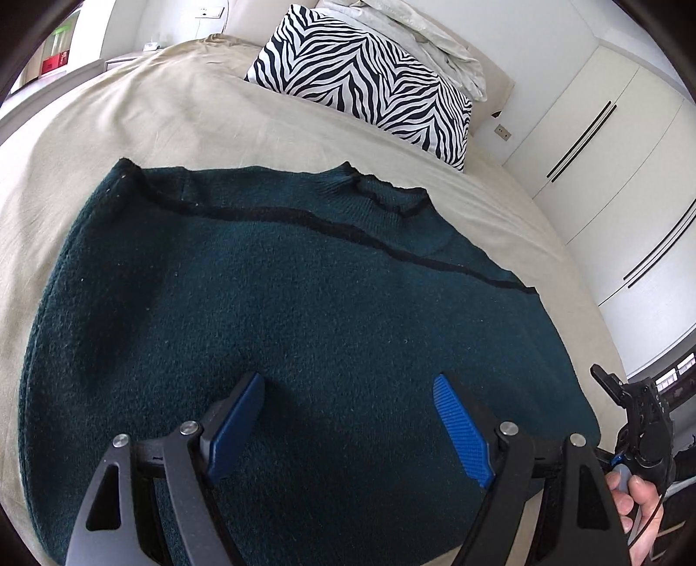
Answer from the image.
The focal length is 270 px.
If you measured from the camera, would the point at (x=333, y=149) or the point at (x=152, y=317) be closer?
The point at (x=152, y=317).
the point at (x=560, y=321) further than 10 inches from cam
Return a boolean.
True
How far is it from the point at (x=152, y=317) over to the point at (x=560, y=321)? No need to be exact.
22 inches.
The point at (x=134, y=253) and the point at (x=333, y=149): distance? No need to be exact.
11 inches.
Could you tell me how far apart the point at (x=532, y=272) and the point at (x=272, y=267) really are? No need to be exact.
19 inches.
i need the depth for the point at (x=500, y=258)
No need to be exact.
15 inches.
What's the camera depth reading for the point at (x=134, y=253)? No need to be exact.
4 inches.
